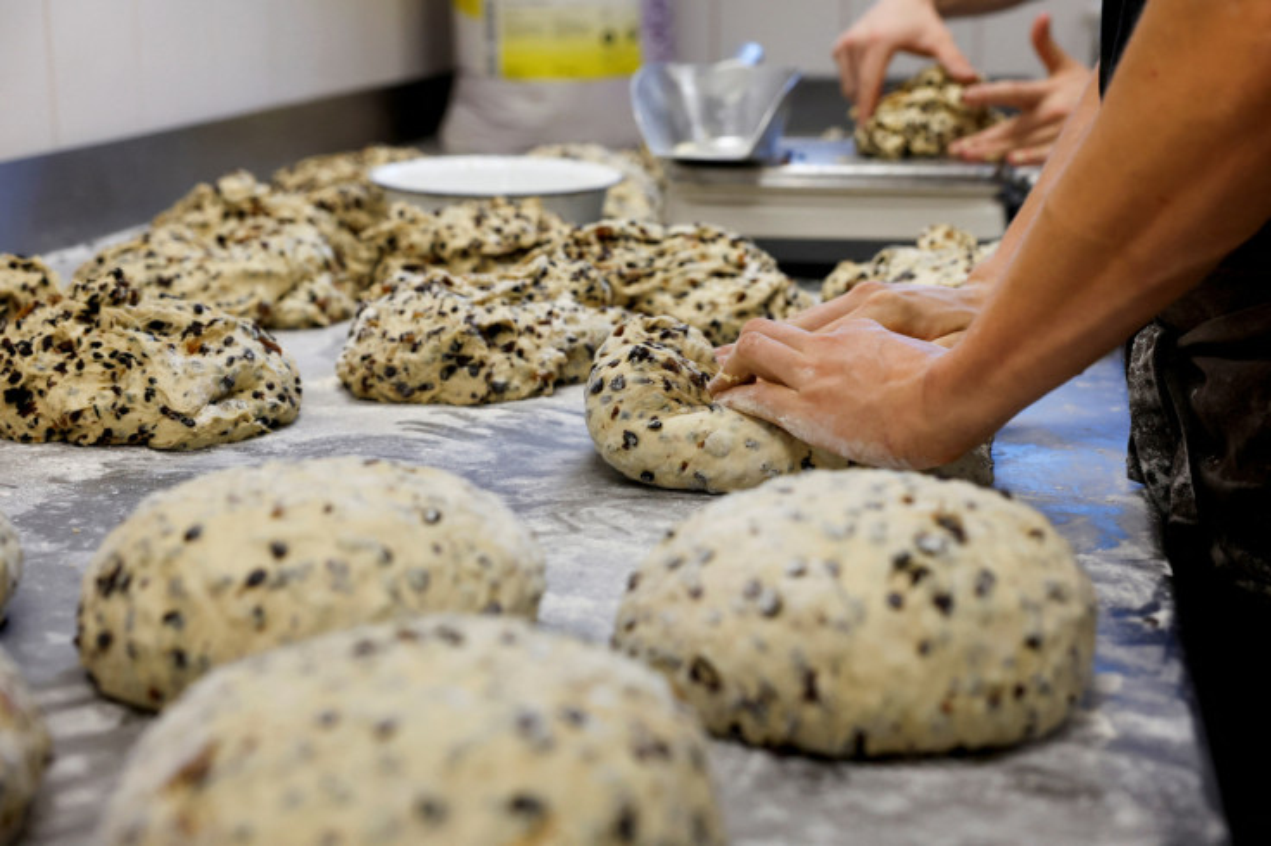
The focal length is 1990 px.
[INFO] nearer the camera, the metal bowl or the raisin-studded dough ball located at (866, 615): the raisin-studded dough ball
[INFO] range the metal bowl located at (501, 182) to the raisin-studded dough ball located at (866, 615): 0.990 m
[INFO] lens-to-point (78, 16) distance: 1.680 m
